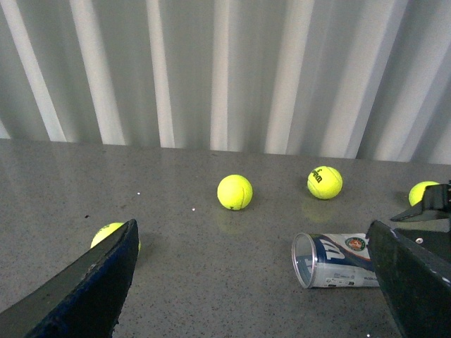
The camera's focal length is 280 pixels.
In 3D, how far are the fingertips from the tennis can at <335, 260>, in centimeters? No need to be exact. Estimated at 31 cm.
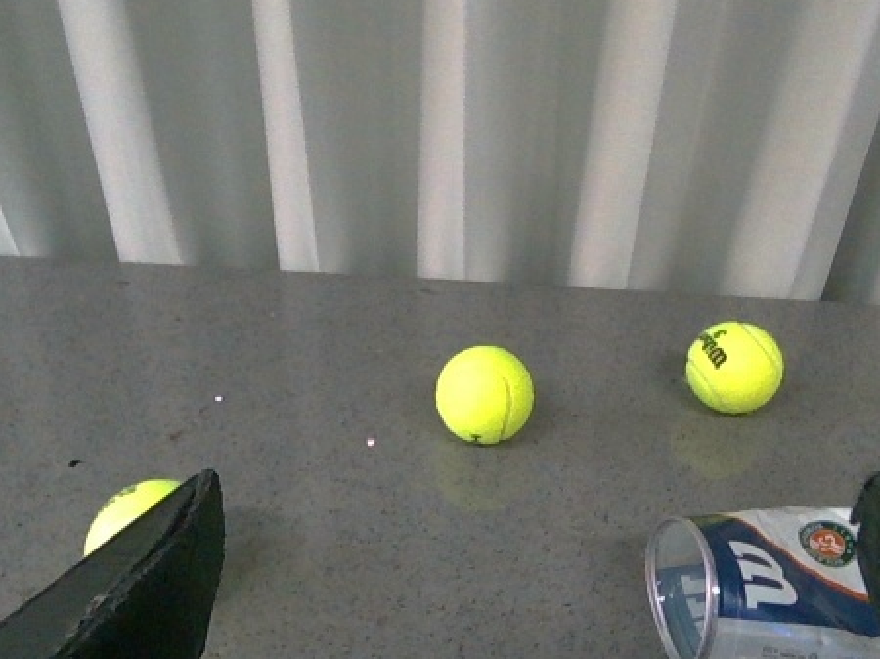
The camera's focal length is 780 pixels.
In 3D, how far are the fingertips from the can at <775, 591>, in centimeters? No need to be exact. Estimated at 31 cm.
